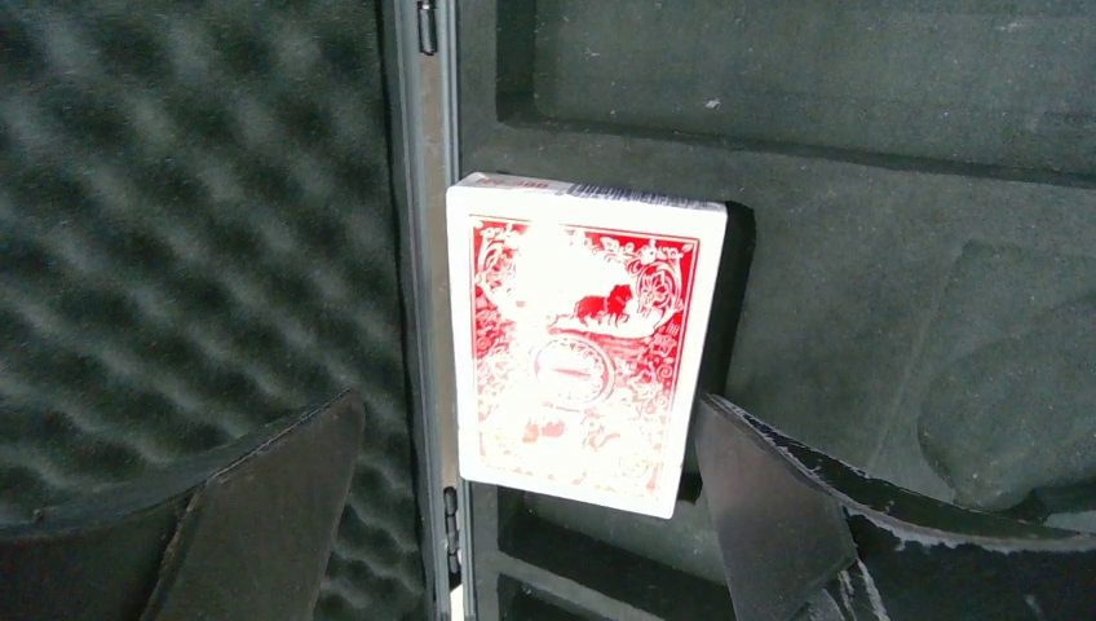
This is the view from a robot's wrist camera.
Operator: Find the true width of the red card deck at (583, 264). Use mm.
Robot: about 64 mm
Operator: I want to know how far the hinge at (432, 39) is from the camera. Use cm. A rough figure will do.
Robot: about 14 cm
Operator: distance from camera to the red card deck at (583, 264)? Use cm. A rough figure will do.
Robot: about 13 cm
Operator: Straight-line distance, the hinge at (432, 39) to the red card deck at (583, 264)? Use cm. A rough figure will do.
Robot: about 7 cm
